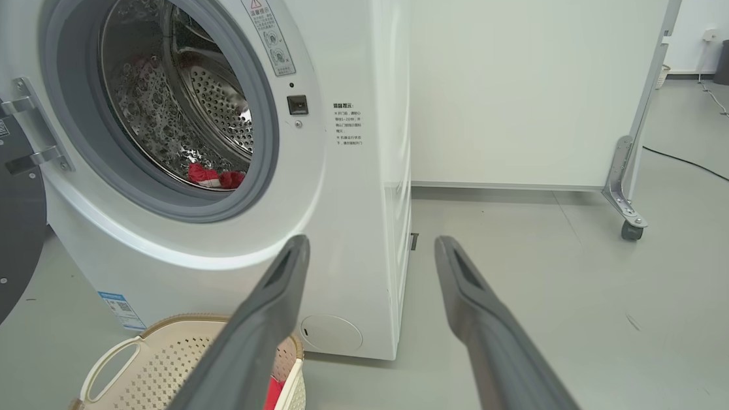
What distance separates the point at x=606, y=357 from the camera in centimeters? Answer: 56.2
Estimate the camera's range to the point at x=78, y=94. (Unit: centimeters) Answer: 44.6
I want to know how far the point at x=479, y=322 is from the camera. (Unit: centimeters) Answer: 8.6
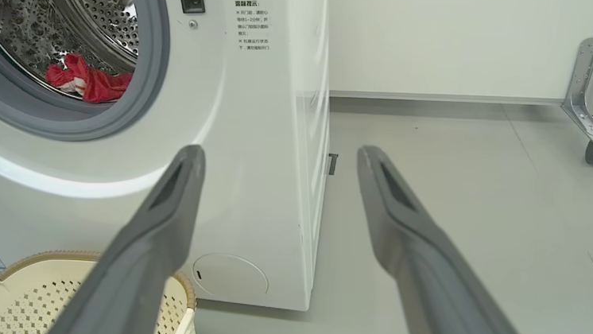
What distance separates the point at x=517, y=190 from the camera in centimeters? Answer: 84.5
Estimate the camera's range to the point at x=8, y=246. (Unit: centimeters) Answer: 59.5
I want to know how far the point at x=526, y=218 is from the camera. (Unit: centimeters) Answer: 77.9
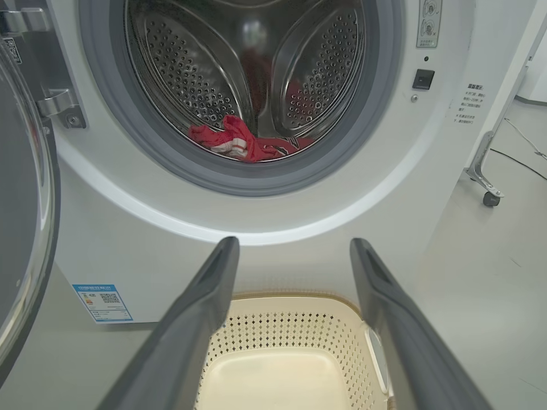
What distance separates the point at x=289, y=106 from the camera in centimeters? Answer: 64.8
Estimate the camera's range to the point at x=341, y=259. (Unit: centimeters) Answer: 44.7
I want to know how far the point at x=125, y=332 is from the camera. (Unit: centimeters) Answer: 53.3
